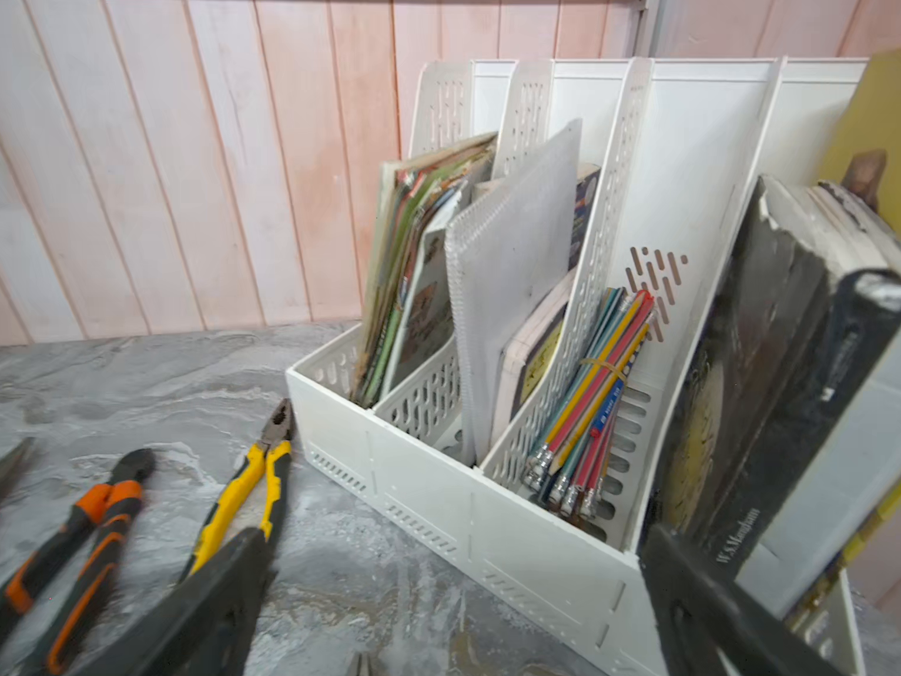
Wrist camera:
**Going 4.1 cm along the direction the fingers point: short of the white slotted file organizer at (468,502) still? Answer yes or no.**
Yes.

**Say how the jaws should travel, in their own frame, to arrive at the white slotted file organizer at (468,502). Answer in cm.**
right by 0.2 / down by 10.0 / forward by 10.0

